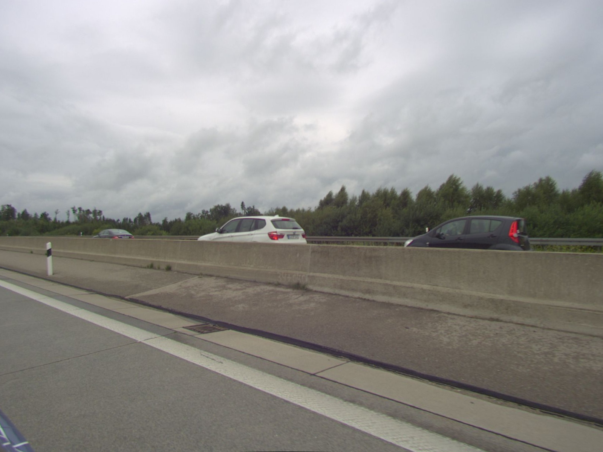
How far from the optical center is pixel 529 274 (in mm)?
5116

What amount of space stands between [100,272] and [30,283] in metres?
1.91

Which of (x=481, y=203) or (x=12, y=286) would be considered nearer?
(x=12, y=286)

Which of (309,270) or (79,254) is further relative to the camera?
(79,254)

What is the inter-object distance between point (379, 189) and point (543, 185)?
25.7 metres

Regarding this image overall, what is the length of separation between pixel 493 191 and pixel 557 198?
753 cm

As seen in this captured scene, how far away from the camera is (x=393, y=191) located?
6548 centimetres

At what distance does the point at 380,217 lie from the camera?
5145 cm

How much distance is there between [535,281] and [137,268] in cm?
1109

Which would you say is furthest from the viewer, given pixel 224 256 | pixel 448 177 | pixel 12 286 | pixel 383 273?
pixel 448 177

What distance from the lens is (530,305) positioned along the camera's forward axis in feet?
16.3

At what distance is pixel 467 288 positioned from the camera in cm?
560

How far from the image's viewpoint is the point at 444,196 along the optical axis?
5211 cm

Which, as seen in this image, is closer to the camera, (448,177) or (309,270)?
(309,270)

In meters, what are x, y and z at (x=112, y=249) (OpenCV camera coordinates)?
(-7.09, 0.87, 13.89)

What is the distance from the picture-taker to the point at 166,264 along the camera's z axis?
11.2 m

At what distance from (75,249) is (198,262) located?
31.2 ft

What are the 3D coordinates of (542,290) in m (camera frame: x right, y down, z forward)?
(3.09, 0.80, 4.95)

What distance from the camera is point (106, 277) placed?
11.2 m

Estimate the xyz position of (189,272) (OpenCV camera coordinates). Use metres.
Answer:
(-3.11, 1.25, 10.31)

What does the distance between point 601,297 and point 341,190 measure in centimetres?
6404

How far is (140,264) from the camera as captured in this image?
12.3 m

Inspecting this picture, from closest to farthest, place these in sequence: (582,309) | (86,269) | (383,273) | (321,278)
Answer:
(582,309) → (383,273) → (321,278) → (86,269)
